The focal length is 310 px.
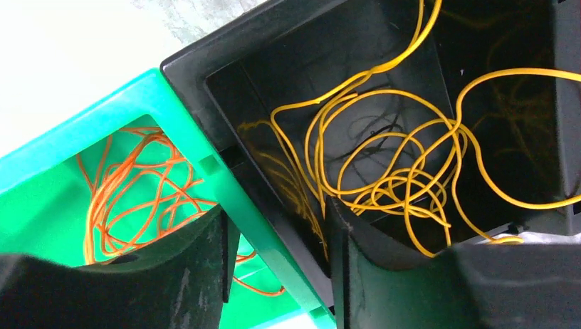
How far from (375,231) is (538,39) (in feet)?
0.280

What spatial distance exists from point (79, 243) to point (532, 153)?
22.8 cm

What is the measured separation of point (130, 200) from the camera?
0.194m

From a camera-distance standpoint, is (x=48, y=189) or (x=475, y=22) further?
(x=48, y=189)

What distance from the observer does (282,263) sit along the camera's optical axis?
0.124 metres

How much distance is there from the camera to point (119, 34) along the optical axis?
156mm

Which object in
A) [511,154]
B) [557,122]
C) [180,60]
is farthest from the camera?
[511,154]

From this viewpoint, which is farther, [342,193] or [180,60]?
[342,193]

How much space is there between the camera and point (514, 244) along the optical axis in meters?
0.034

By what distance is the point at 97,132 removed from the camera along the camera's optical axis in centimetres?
9.7

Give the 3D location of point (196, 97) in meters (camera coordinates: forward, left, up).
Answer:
(0.093, 0.028, 0.020)

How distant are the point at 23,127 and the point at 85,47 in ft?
0.206

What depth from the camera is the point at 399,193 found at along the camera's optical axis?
200mm

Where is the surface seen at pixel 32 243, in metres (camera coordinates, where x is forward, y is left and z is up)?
(0.145, 0.121, -0.037)

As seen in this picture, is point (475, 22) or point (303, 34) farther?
point (303, 34)

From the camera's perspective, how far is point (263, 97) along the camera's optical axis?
0.171 meters

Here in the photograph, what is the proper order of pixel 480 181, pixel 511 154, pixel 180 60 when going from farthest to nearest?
pixel 480 181
pixel 511 154
pixel 180 60

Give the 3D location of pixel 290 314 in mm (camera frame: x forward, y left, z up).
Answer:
(199, 0, -96)

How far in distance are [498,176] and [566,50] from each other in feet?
0.286

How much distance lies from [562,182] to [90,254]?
0.218m

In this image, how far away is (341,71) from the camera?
0.169 metres

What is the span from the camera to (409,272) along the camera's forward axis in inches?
1.53

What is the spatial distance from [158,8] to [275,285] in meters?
0.180
